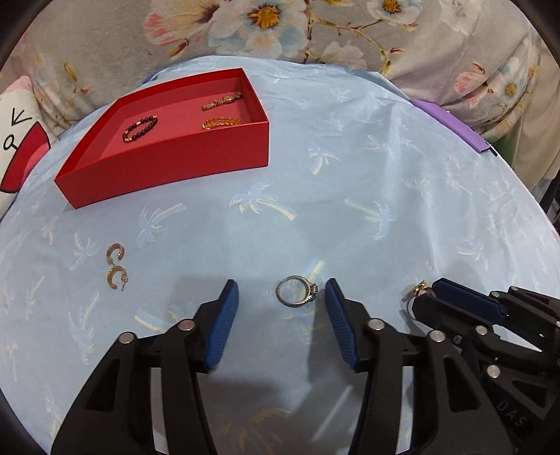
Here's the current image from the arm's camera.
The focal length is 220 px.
**What's the distance from my viewpoint to the spot at pixel [135, 192]? Answer in a sentence.**
From where the picture was taken, the spot at pixel [135, 192] is about 0.181 metres away.

**How far off is the spot at pixel [347, 232] from whoever took this picture? Answer in a sentence.**
From where the picture was taken, the spot at pixel [347, 232] is about 0.157 metres away.

**So how far away from us is the spot at pixel [349, 135] in this picture? Answer in a sentence.**
The spot at pixel [349, 135] appears at a camera distance of 0.262 metres.

**Where along the depth axis is the spot at pixel [350, 193], counting from the camera? Answer in a sentence.**
The camera is separated from the spot at pixel [350, 193] by 0.185 metres.

**Work out how far the spot at pixel [235, 94] is from the camera's viewpoint. Answer in a sentence.**
The spot at pixel [235, 94] is at a depth of 0.326 metres.

